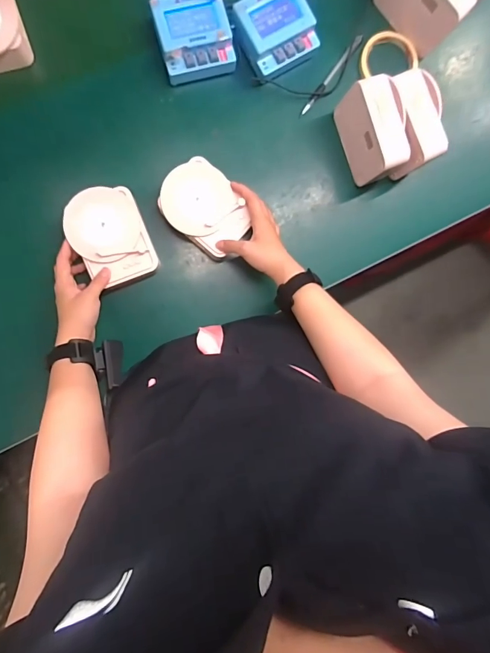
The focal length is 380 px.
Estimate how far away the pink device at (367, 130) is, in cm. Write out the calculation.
Edges: (357, 81), (388, 174)
Real span parallel to the image plane ≈ 14.9 cm
Span in the image = √((388 − 357)² + (174 − 81)²) = 98 px
Depth = focal length × real span ÷ span in the image = 380 × 14.9 ÷ 98 = 57.8 cm
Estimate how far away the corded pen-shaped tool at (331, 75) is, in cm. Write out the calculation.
Edges: (362, 36), (300, 116)
Real span parallel to the image plane ≈ 15.9 cm
Span in the image = √((362 − 300)² + (116 − 36)²) = 101 px
Depth = focal length × real span ÷ span in the image = 380 × 15.9 ÷ 101 = 59.8 cm
